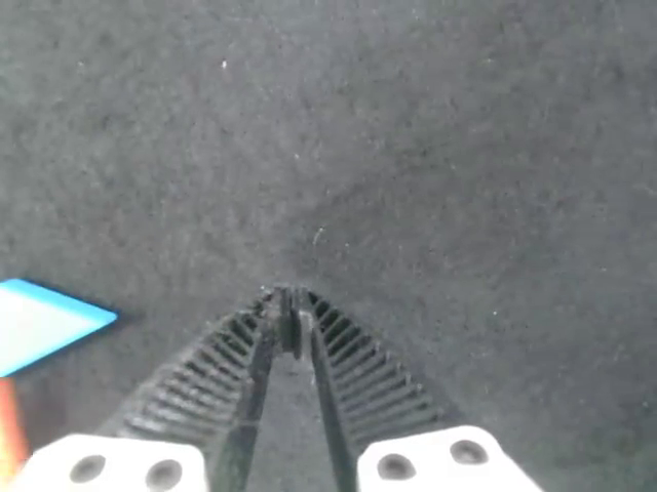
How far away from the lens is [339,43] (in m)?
0.121

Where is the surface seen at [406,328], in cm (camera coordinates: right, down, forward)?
(2.4, 2.5, 13.1)

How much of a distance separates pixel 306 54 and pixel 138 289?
0.082 m

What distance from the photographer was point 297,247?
0.130 metres

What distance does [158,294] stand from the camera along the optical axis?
0.137 m

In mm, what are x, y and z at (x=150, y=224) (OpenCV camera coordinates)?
(-49, -4, 134)

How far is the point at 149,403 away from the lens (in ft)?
0.277

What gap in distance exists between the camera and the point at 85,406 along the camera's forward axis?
14.6 cm

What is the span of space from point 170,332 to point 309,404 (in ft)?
0.152

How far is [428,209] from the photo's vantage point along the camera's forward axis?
0.125m

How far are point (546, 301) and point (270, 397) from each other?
0.083 m

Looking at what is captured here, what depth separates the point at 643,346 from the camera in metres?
0.125

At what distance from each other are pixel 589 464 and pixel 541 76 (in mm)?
108

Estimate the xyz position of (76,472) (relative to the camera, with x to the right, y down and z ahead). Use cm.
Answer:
(-3.7, 3.5, 7.1)

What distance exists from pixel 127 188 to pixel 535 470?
0.142 meters

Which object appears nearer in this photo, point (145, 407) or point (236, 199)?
point (145, 407)

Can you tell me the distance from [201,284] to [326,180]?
47mm

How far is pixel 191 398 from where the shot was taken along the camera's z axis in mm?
86

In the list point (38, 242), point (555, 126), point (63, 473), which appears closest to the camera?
point (63, 473)

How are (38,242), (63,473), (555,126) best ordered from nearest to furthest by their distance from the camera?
(63,473), (555,126), (38,242)

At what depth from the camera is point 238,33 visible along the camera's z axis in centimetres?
12.3

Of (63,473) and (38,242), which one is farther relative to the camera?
(38,242)

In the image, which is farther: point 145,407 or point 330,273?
point 330,273
